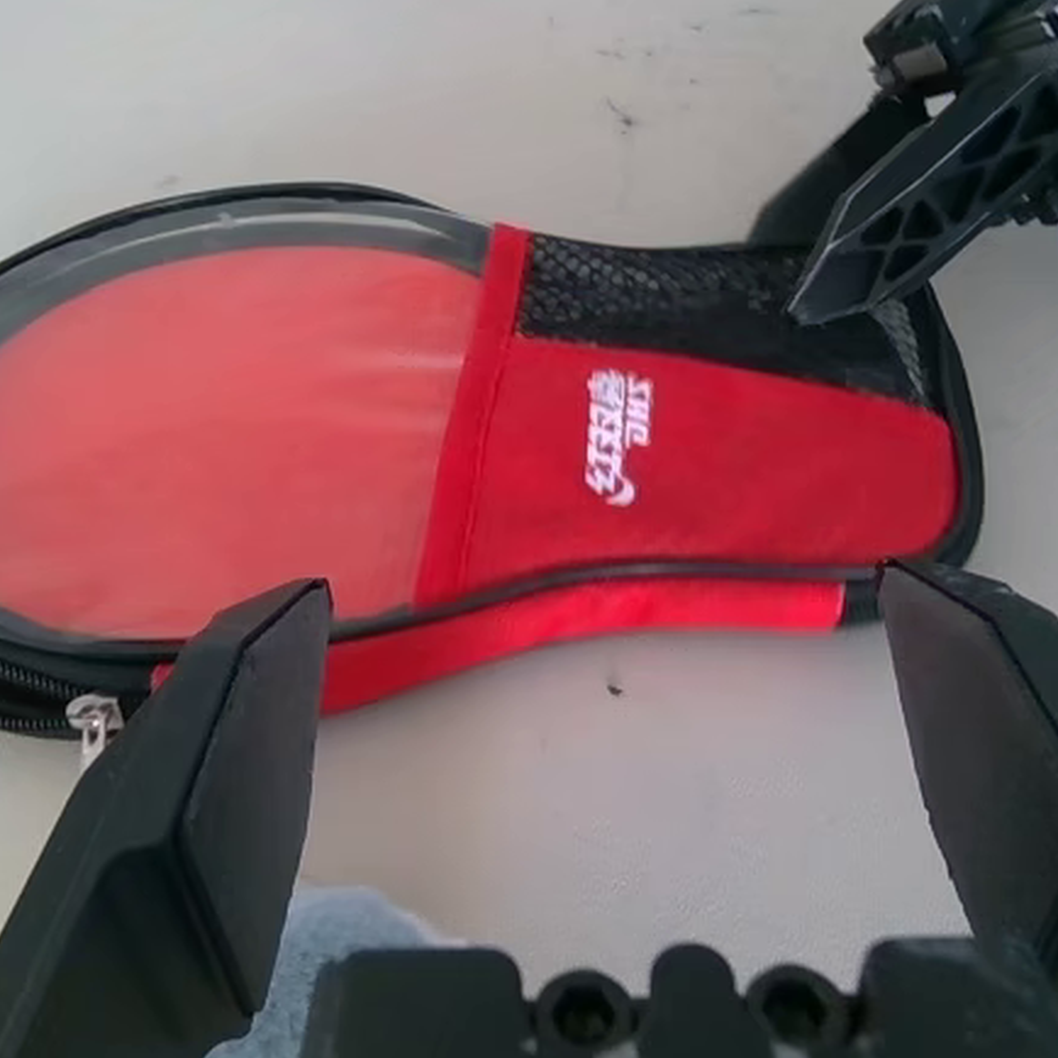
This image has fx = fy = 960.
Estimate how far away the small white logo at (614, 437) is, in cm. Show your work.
True span ~ 1.6 cm
Edges: (589, 437), (650, 439)
Apparent span = sqrt((650 - 589)**2 + (439 - 437)**2) = 61 px
Depth = focal length * true span / apparent span = 960 * 1.6 / 61 = 25.2 cm
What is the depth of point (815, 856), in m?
0.21
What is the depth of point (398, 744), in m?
0.22
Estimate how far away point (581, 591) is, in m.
0.23
